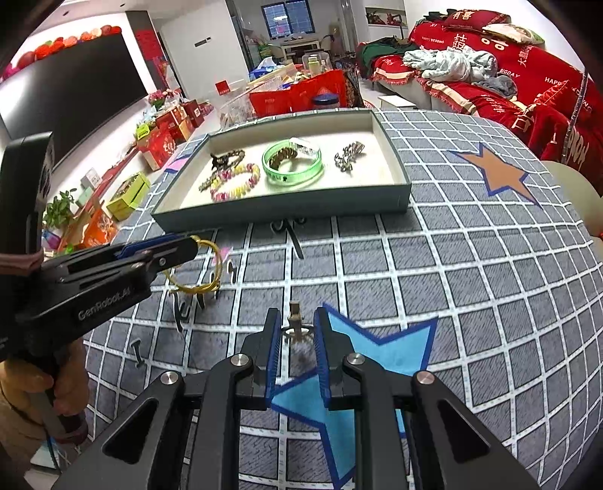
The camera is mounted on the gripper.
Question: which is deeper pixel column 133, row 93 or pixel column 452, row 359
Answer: pixel column 133, row 93

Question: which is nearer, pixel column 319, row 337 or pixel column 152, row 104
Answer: pixel column 319, row 337

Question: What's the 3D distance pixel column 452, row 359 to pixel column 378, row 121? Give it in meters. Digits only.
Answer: 0.30

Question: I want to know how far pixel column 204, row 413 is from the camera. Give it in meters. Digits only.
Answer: 0.05

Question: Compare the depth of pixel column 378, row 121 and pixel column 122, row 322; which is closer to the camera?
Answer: pixel column 122, row 322

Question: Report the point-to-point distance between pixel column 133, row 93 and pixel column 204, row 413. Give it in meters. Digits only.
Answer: 3.12

